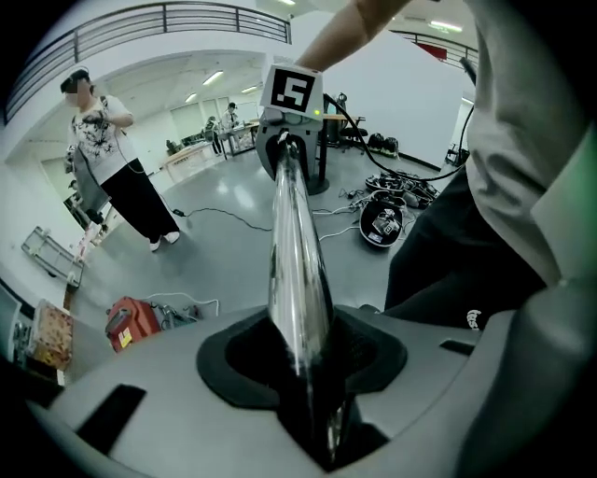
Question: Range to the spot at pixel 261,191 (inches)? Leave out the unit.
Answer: 62.7

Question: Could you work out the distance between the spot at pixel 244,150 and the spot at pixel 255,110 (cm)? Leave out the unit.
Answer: 378.7

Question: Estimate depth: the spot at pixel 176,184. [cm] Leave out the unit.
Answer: 220.1

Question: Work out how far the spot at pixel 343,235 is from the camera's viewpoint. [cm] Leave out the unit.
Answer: 105.4

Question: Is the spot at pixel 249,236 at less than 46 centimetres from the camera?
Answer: Nope.

